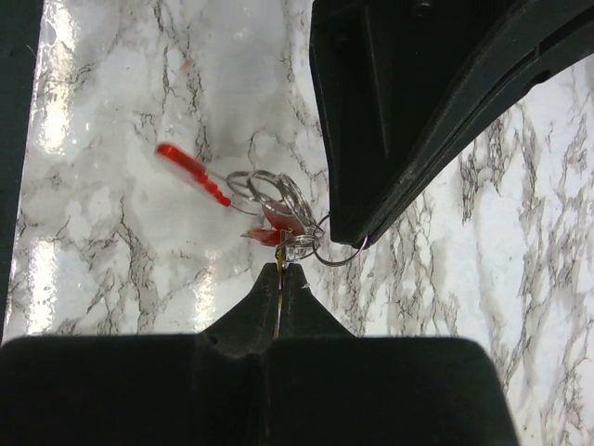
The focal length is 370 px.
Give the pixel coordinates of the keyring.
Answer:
[339, 257]

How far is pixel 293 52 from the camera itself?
294mm

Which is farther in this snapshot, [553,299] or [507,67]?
[553,299]

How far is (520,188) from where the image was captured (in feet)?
1.307

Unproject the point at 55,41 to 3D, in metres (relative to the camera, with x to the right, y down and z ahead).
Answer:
(-0.160, -0.120, 0.236)

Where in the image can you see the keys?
(278, 223)

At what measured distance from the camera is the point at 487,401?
30 millimetres

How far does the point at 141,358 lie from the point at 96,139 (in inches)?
10.21

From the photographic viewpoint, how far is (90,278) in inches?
10.00

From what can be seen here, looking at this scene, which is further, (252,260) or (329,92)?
(252,260)

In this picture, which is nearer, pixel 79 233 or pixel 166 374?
pixel 166 374

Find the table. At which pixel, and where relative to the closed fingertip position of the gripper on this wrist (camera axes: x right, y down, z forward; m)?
(111, 242), offset (-0.127, -0.008, 0.108)

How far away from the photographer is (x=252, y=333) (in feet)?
0.266

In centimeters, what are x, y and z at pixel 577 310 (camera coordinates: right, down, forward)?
(34.9, 10.8, 45.2)

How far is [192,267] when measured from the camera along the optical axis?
279 millimetres

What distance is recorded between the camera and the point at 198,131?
27.3 centimetres

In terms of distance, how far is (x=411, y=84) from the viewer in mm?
114

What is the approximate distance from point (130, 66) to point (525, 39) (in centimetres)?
24.7

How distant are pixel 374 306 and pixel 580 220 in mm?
302

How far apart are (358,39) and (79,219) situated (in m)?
0.220
